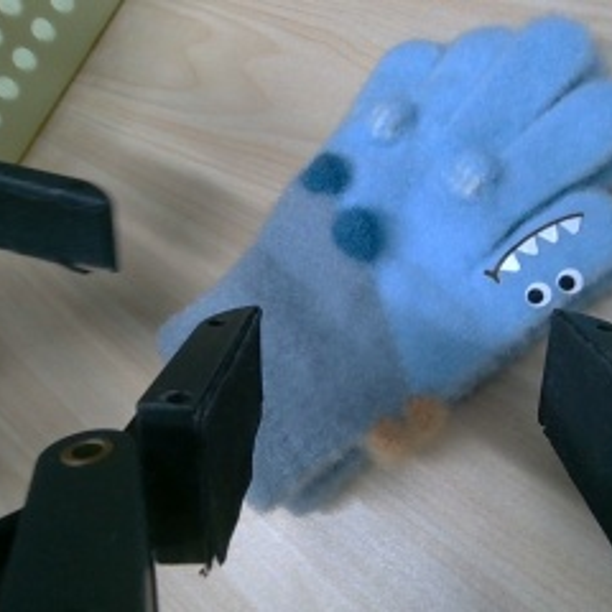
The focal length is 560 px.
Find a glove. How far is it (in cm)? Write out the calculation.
Position in the image: (447, 240)
Edges: (321, 151), (502, 366)
Size in the image = √((502 − 321)² + (366 − 151)²) = 281 px
True size ≈ 7.3 cm
Depth = focal length × true size / size in the image = 560 × 7.3 / 281 = 14.5 cm
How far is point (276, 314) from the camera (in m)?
0.144
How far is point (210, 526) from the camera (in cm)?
7.1
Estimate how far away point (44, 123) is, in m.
0.259
